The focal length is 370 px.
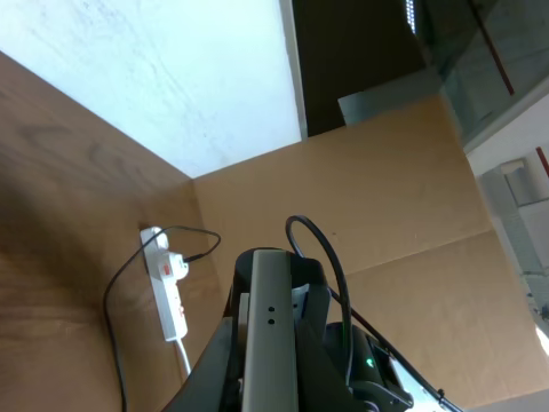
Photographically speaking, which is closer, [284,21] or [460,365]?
[284,21]

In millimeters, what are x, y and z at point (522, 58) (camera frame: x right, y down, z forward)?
(1653, -982, 2452)

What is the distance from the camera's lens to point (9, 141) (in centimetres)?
42.6

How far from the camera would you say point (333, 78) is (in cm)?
92.2

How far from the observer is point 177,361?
681 millimetres

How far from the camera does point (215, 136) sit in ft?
2.94

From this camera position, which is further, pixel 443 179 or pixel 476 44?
pixel 476 44

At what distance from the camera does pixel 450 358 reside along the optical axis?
95.0cm

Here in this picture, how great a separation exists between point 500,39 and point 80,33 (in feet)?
9.74

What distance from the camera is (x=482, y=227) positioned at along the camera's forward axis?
978 mm

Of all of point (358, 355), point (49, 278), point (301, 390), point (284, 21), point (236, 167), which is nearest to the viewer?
point (301, 390)

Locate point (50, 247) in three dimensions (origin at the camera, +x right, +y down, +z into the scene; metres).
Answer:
(-0.267, 0.050, 0.441)

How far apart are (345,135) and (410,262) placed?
1.302 ft

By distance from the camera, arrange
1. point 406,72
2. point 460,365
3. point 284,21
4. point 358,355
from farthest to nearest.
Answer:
point 406,72
point 460,365
point 284,21
point 358,355

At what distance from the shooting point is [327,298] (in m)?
0.27

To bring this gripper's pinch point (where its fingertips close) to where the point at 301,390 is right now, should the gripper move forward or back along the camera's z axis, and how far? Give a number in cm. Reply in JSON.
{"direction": "back", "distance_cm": 3.0}

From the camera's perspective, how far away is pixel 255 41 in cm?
58.8

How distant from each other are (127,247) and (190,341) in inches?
10.15

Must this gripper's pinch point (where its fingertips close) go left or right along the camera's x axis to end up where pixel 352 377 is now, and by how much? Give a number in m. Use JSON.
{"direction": "right", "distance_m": 0.060}

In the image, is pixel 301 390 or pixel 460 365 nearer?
pixel 301 390

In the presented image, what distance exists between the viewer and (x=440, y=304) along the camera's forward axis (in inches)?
38.35

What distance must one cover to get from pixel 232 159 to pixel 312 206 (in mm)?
270

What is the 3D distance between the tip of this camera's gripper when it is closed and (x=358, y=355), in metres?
0.23

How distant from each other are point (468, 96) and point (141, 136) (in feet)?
9.92

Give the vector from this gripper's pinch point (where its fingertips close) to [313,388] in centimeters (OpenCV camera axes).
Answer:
(0.7, -0.3, -3.3)

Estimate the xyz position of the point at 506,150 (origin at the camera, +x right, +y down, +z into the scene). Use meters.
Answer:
(1.513, -0.363, 2.406)

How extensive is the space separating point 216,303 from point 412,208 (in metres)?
0.59
